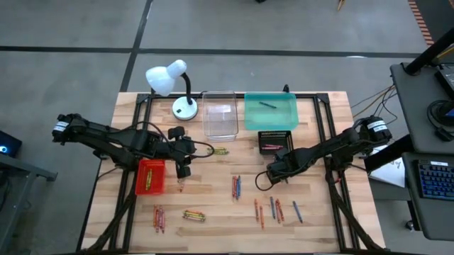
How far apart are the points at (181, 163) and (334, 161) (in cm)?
60.6
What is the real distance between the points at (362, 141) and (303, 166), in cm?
19.2
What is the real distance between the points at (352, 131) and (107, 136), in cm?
72.8
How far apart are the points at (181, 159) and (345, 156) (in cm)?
61.5
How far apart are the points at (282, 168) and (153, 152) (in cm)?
45.2
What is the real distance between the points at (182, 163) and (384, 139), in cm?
64.4
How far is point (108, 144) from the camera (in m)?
0.84
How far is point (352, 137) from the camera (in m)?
0.67
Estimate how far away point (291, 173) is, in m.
0.80
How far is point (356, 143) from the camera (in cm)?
67.0
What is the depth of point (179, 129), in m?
0.81
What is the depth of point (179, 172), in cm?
78.3
